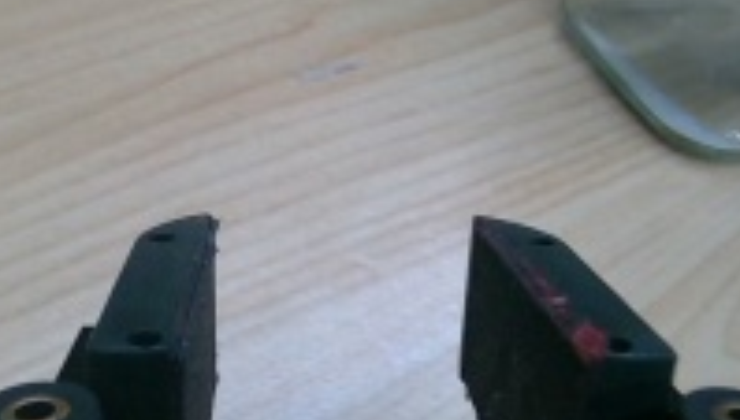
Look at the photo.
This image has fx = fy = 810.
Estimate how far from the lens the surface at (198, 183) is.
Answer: The camera is 176 millimetres from the surface at (198, 183).
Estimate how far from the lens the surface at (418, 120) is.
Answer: The camera is 200 millimetres from the surface at (418, 120).
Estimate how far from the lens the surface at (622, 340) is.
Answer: The camera is 76 millimetres from the surface at (622, 340).
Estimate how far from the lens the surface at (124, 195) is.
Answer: The camera is 170 millimetres from the surface at (124, 195).
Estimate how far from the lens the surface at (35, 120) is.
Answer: The camera is 182 millimetres from the surface at (35, 120).
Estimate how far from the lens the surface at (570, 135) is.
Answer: The camera is 204 millimetres from the surface at (570, 135).
